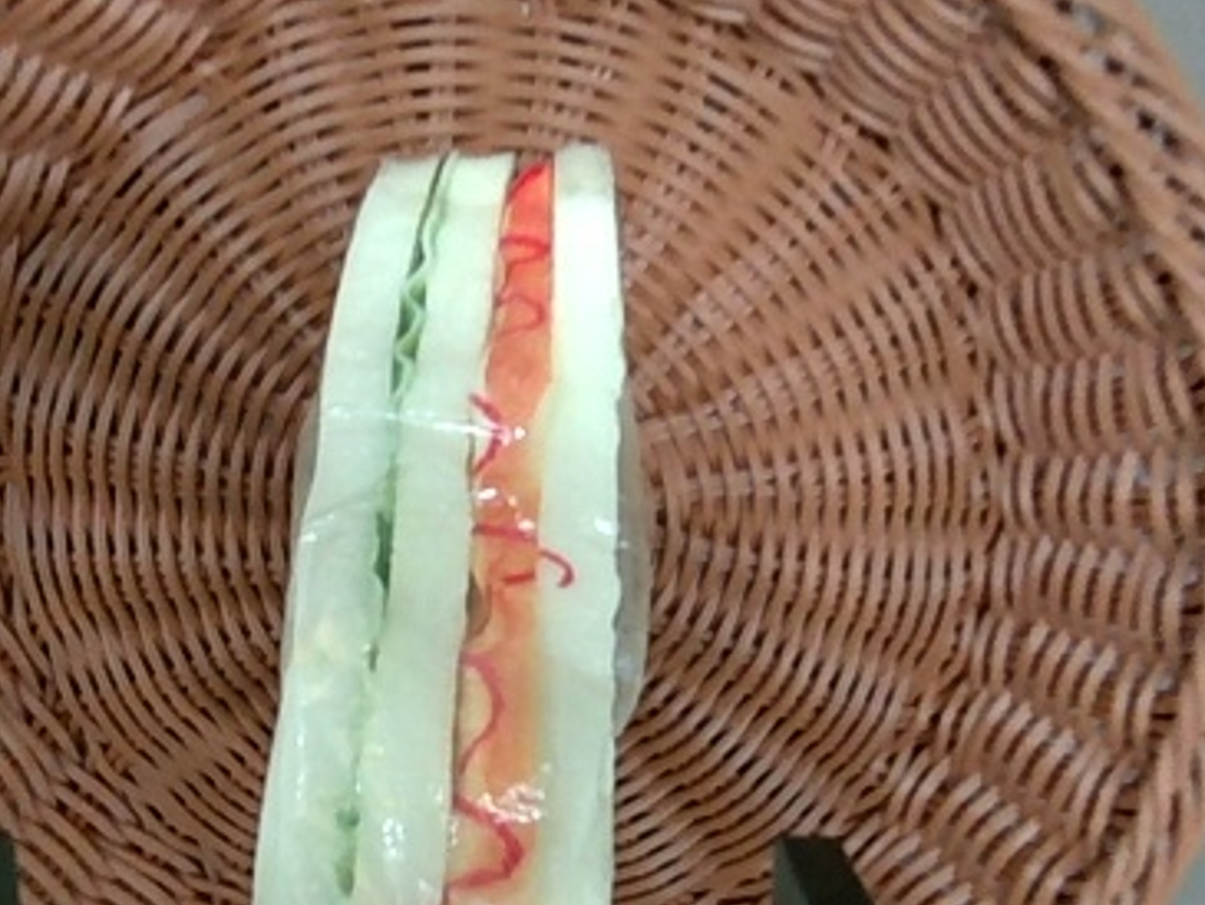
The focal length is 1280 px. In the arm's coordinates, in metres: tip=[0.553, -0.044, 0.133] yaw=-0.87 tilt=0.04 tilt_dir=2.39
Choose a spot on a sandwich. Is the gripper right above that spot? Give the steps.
Sandwich: pixel (447, 592)
Where the gripper would land: (412, 825)
Gap right in the picture: about 0.003 m
Gap up in the picture: about 0.025 m
Picture right, in the arm's axes = (cos(yaw), sin(yaw)) = (cos(-0.87), sin(-0.87)) = (0.645, -0.764)
Picture up, in the arm's axes = (-sin(yaw), cos(yaw)) = (0.764, 0.645)
Move = gap right * picture right + gap up * picture up = 0.003 * (0.645, -0.764) + 0.025 * (0.764, 0.645) = (0.021, 0.014) m
Goal = tip + move = (0.553, -0.044) + (0.021, 0.014) = (0.574, -0.030) m
Length of the move = sqrt(0.021^2 + 0.014^2) = 0.025 m
Lined up (within 0.02 m)? 0.025 >= 0.02, so no
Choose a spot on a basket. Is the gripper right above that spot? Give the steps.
Basket: pixel (988, 302)
Where the gripper would land: (412, 825)
Gap right in the picture: about 0.108 m
Gap up in the picture: about 0.063 m
Picture right, in the arm's axes = (cos(yaw), sin(yaw)) = (cos(-0.87), sin(-0.87)) = (0.645, -0.764)
Picture up, in the arm's axes = (-sin(yaw), cos(yaw)) = (0.764, 0.645)
Move = gap right * picture right + gap up * picture up = 0.108 * (0.645, -0.764) + 0.063 * (0.764, 0.645) = (0.118, -0.042) m
Goal = tip + move = (0.553, -0.044) + (0.118, -0.042) = (0.671, -0.086) m
Length of the move = sqrt(0.118^2 + (-0.042)^2) = 0.125 m
Lined up (within 0.02 m)? 0.125 >= 0.02, so no
